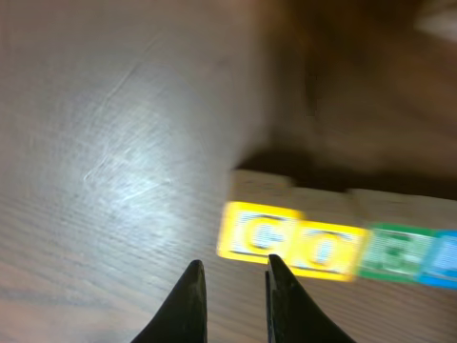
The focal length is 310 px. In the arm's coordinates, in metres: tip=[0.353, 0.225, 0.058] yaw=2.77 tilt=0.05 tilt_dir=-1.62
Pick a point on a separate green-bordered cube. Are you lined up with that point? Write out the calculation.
Separate green-bordered cube: at (400, 242)
Where the gripper would land: (228, 223)
Gap right in the image ~ 0.073 m
Gap up in the image ~ -0.008 m
Image right, in the arm's axes = (cos(yaw), sin(yaw)) = (cos(2.77), sin(2.77)) = (-0.932, 0.363)
Image up, in the arm's axes = (-sin(yaw), cos(yaw)) = (-0.363, -0.932)
Move = gap right * image right + gap up * image up = 0.073 * (-0.932, 0.363) + (-0.008) * (-0.363, -0.932) = (-0.065, 0.034) m
Goal = tip + move = (0.353, 0.225) + (-0.065, 0.034) = (0.288, 0.259) m
Length of the move = sqrt((-0.065)**2 + 0.034**2) = 0.073 m
Lined up (within 0.02 m)? 0.073 >= 0.02, so no
